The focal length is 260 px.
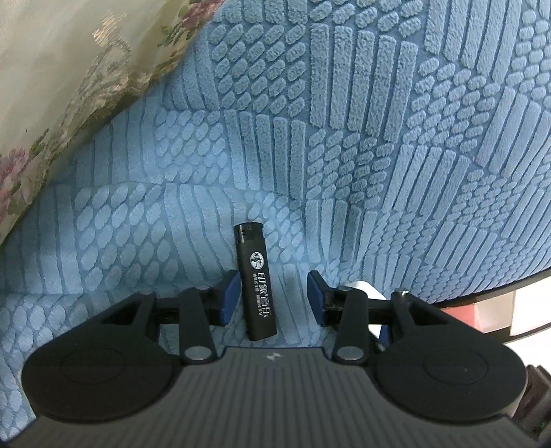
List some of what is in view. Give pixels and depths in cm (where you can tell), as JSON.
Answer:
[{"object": "floral cloth", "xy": [62, 86]}, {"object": "blue textured cover", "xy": [378, 138], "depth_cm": 14.8}]

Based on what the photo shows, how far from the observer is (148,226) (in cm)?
11.9

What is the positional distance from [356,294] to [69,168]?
0.475 ft

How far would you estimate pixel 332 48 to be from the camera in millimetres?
116

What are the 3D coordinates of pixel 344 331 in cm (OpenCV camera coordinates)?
(2.0, 3.4, 7.0)

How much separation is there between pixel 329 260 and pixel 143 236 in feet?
0.453

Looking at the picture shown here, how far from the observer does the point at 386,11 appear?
0.303ft

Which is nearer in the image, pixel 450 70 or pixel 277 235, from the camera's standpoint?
pixel 450 70

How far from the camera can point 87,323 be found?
2.39 inches

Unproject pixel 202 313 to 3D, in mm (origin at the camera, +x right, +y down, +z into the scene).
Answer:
(-26, 33, 81)

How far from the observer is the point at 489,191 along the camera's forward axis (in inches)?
5.72

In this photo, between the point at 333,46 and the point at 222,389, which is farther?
the point at 333,46

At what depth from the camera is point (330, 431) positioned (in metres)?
0.036

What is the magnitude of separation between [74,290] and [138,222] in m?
0.048

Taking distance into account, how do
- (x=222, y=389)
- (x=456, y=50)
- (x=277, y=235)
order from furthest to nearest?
(x=277, y=235) > (x=456, y=50) > (x=222, y=389)

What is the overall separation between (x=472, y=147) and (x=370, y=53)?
91 millimetres

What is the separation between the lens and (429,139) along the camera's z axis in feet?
0.451

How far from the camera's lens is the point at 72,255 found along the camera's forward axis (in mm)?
90
